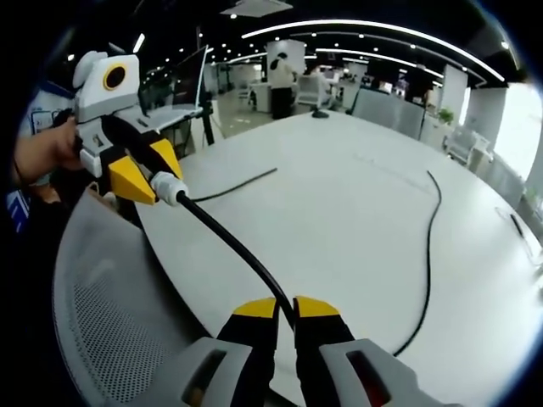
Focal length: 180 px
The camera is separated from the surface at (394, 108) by 816 mm.
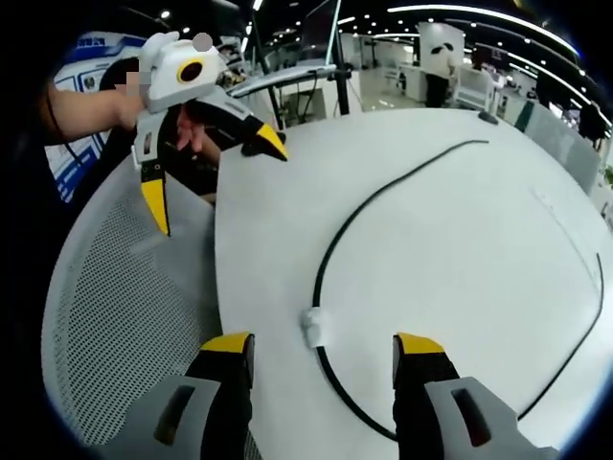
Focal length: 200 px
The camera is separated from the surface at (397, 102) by 2869 mm.
